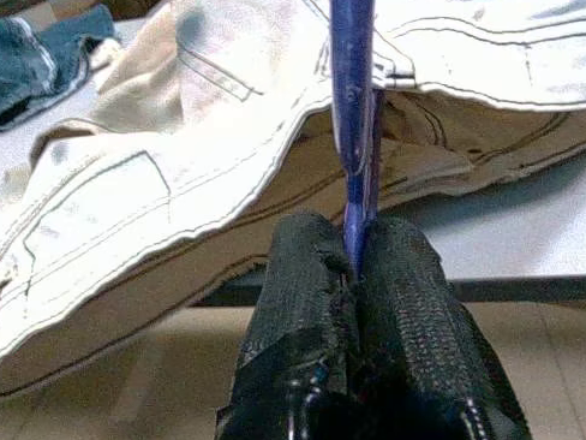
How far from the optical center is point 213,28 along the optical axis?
0.900 ft

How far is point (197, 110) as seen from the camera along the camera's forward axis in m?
0.282

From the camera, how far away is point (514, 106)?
20.2 centimetres

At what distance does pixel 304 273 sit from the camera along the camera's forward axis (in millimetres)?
70

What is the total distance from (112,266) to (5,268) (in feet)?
0.276

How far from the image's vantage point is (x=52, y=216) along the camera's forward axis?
0.867ft

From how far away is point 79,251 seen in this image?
239mm

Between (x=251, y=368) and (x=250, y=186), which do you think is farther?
(x=250, y=186)

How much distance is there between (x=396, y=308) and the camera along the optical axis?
0.066 m

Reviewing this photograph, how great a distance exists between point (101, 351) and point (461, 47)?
0.229m

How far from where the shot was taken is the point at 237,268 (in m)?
0.249

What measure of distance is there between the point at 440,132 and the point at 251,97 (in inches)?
4.15

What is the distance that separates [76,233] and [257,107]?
0.114m

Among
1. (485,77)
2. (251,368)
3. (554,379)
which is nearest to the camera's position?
(251,368)

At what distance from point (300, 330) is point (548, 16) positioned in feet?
0.721

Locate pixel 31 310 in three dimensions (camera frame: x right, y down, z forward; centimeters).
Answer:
(-12.0, 4.1, 22.9)

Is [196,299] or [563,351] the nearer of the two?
[196,299]

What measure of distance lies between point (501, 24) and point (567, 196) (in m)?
0.104

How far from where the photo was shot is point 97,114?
0.340 metres

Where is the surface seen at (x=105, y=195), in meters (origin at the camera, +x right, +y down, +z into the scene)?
(-0.098, -0.013, 0.255)

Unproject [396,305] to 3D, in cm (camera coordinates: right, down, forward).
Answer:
(1.4, 1.2, 6.6)

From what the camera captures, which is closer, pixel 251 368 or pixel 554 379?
pixel 251 368

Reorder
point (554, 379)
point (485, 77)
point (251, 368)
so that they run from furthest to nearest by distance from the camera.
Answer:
point (554, 379)
point (485, 77)
point (251, 368)
